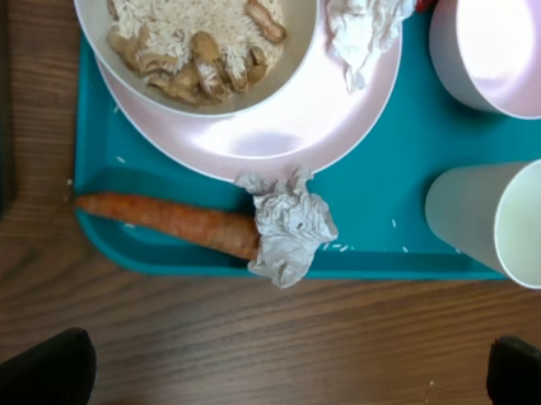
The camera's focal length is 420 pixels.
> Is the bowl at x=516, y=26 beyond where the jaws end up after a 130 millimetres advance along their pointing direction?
Yes
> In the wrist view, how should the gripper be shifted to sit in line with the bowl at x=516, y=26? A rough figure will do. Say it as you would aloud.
Right by one hundred sixty-eight millimetres, up by fifty-seven millimetres
